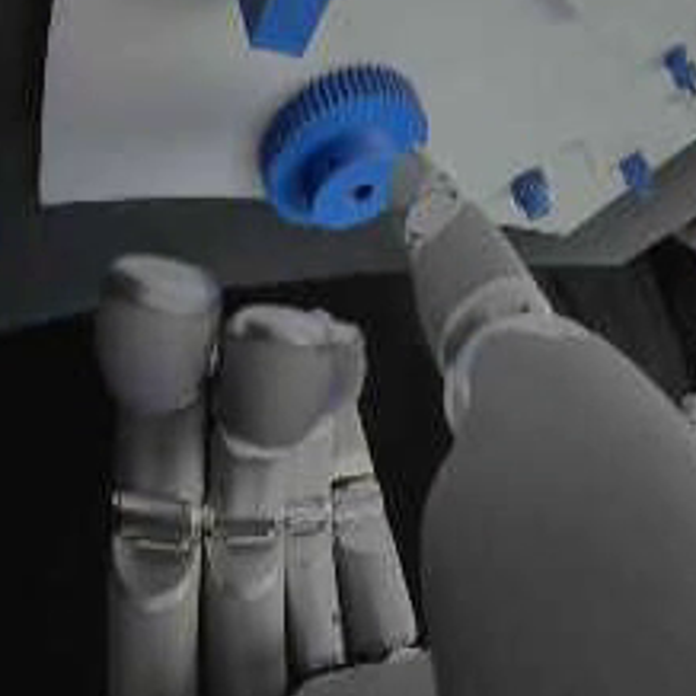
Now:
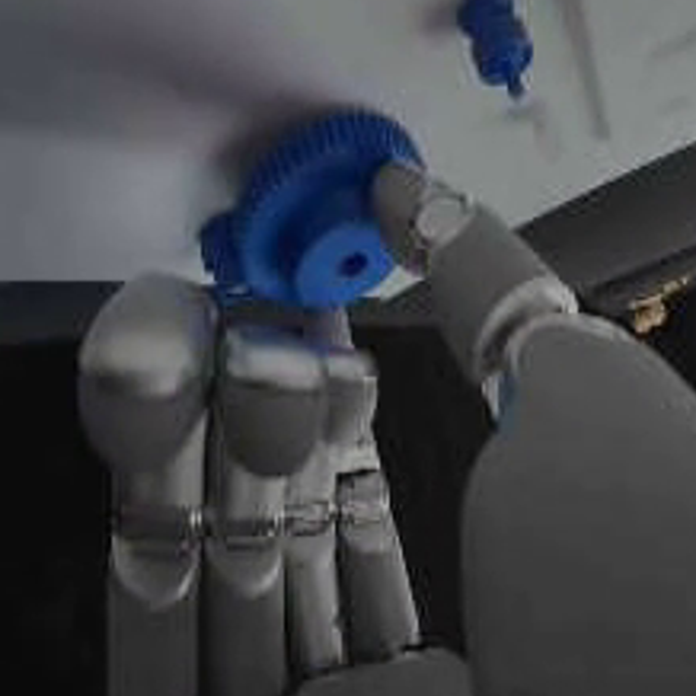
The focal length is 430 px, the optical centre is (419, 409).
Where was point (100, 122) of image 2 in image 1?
[516, 115]
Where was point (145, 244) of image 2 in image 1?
[484, 189]
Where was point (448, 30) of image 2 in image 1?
[656, 68]
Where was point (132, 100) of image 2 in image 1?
[534, 106]
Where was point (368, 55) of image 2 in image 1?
[624, 84]
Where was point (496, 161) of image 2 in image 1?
[658, 126]
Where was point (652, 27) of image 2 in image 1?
out of view
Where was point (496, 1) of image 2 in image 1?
[680, 56]
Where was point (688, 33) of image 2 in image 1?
out of view
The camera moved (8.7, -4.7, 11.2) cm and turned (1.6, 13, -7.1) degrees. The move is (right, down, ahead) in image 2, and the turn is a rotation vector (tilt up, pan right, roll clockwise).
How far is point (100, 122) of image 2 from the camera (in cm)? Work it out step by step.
Same point in image 1: (516, 115)
Lens distortion: too large to triangulate
Depth by eye ≈ 7.2 cm
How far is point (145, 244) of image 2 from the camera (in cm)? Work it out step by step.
Same point in image 1: (484, 189)
Lens distortion: too large to triangulate
Depth by eye ≈ 12.2 cm
